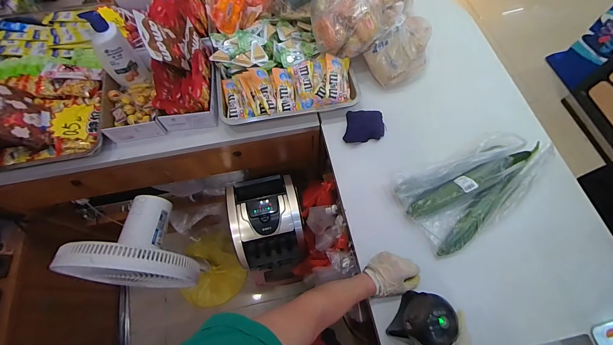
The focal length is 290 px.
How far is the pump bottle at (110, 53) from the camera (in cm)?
76.7
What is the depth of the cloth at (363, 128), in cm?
80.0
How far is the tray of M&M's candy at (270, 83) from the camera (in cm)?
83.9
